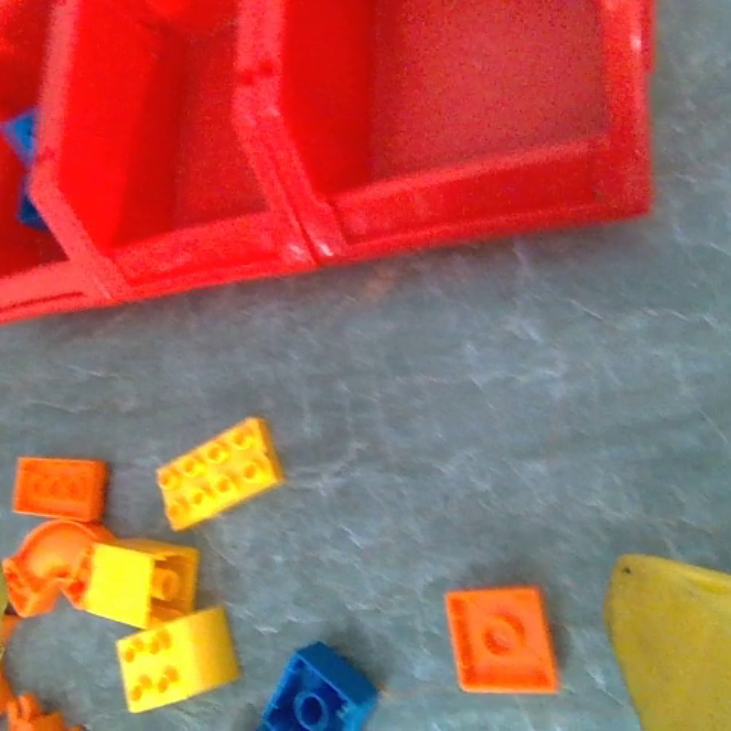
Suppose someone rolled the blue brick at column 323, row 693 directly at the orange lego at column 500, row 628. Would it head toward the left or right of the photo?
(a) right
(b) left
(a)
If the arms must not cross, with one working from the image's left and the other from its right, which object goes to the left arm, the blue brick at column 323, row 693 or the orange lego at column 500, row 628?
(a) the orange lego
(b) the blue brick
(b)
